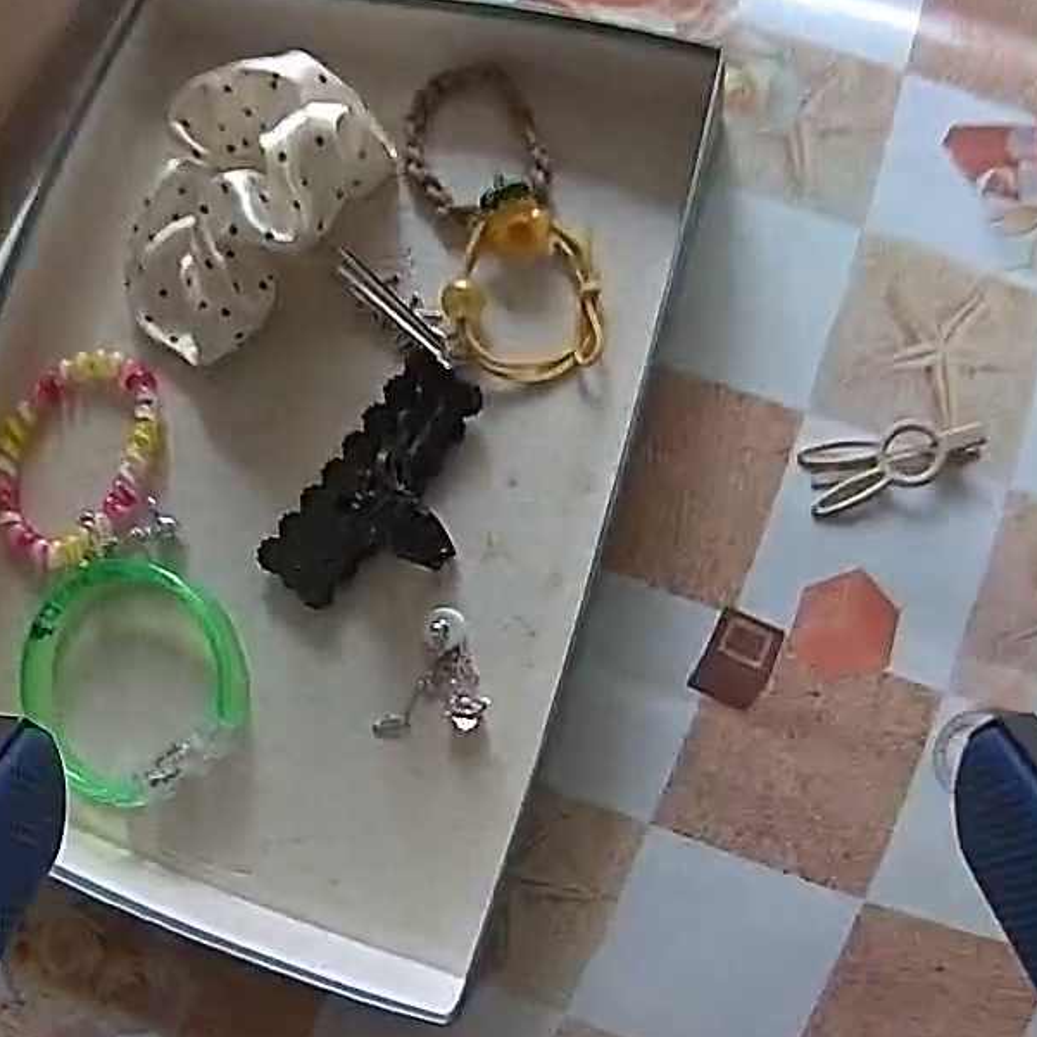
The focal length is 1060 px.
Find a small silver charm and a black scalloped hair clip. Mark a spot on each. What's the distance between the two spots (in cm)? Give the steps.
Small silver charm: at (452, 677), depth: about 29.8 cm
Black scalloped hair clip: at (366, 504), depth: about 29.8 cm
Offset across the image: about 5.5 cm
Depth offset = 29.8 - 29.8 = 0.0 cm
Straight-line distance = sqrt(offset across the image^2 + depth offset^2) = sqrt(5.5^2 + 0.0^2) = 5.5 cm
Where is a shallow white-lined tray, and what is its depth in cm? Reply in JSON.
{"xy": [339, 856], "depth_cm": 28.9}
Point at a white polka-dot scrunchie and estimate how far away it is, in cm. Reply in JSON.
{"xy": [280, 147], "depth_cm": 28.8}
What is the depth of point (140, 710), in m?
0.31
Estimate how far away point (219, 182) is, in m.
0.29
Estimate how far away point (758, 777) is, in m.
0.28
